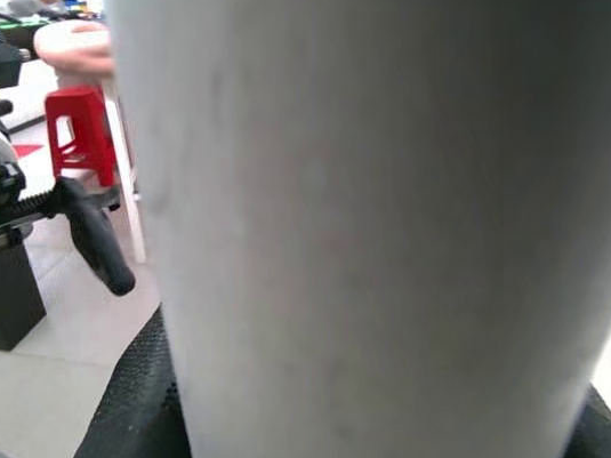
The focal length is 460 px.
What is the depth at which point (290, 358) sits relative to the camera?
5.6 centimetres

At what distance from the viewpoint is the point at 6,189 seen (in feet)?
0.788

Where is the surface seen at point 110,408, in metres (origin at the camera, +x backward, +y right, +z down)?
(-0.063, -0.027, 0.025)

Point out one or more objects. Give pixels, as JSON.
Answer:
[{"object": "red stool", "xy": [78, 126]}]

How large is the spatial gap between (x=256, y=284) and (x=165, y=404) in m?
0.027

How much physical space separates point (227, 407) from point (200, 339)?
10 mm

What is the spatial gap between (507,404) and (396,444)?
0.015 metres

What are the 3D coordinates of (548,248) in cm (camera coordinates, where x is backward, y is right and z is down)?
(-5.0, 2.6, 0.2)

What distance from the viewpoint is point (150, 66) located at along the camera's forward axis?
5.0cm

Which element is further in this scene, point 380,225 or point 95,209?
point 95,209

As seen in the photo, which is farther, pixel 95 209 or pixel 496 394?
pixel 95 209

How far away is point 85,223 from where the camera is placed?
0.233m

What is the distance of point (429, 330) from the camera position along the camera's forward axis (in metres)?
0.052

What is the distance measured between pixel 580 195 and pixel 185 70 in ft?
0.140

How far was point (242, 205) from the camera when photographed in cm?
5.0

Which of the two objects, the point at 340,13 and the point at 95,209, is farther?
the point at 95,209

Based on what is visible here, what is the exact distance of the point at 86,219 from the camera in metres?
0.235

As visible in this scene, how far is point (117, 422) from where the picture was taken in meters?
0.062
